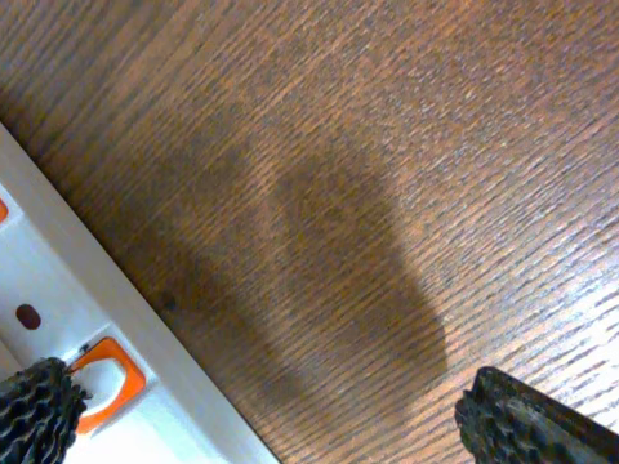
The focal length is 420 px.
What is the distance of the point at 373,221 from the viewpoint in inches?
4.26

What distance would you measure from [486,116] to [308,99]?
0.138ft

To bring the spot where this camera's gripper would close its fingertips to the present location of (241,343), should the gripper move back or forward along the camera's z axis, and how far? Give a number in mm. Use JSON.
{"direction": "forward", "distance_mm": 22}

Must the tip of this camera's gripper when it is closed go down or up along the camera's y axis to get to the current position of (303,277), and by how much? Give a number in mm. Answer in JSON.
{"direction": "up", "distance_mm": 22}

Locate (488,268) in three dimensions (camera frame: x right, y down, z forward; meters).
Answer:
(0.044, 0.009, 0.106)

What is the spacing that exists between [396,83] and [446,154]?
2.1cm

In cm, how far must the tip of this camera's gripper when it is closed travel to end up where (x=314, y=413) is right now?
3.0

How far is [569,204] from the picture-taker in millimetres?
102

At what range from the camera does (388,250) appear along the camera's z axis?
109mm

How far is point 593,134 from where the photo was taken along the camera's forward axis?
9.9cm

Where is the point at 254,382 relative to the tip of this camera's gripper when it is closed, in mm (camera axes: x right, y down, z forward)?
(-7, 8, 24)

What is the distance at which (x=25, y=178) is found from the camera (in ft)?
0.34

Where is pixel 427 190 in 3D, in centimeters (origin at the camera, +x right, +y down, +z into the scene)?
(2.9, -1.0, 10.5)

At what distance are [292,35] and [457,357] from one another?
0.09 metres

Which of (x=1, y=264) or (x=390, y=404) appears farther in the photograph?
(x=390, y=404)

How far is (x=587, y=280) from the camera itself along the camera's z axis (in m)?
0.10

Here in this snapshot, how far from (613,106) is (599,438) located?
0.235 feet

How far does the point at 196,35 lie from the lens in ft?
0.35

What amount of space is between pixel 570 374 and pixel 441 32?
0.09 m

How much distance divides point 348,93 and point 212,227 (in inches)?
1.96

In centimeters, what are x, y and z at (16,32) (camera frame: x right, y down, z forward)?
(-8.2, -5.6, 10.9)

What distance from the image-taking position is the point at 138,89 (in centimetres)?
10.9

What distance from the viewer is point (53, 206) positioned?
0.350 ft
